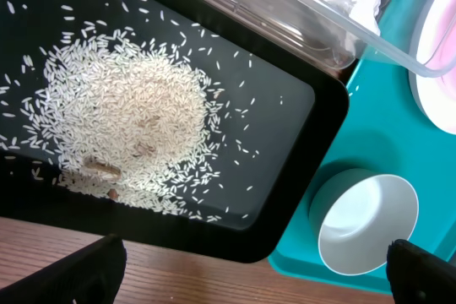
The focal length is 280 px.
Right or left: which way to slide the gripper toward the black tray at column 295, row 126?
right
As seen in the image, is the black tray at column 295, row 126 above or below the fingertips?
above
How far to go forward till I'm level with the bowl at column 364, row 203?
19.6cm
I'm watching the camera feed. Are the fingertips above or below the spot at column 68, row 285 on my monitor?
above
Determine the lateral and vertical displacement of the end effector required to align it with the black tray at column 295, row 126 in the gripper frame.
right 3.7cm; down 2.4cm
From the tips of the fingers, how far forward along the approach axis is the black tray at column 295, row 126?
18.5cm
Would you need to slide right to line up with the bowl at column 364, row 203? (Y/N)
Y
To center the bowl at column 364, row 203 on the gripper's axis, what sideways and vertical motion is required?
right 12.7cm; down 12.6cm
